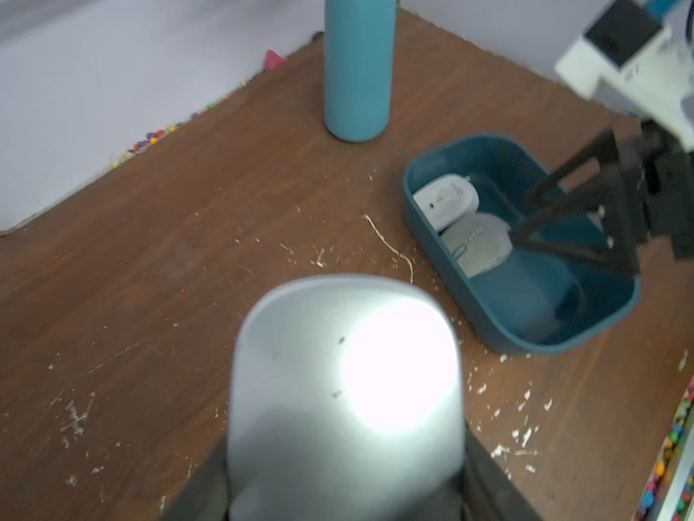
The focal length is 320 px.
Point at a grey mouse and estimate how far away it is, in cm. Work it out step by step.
Position in the image: (346, 404)
Endpoints: (228, 414), (463, 414)
Apparent span = 463 - 228 = 235 px
Physical span ≈ 5.3 cm
Distance from the camera = focal length × physical span / apparent span = 320 × 5.3 / 235 = 7.2 cm
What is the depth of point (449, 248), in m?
0.365
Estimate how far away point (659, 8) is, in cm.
17.7
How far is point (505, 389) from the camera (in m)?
0.331
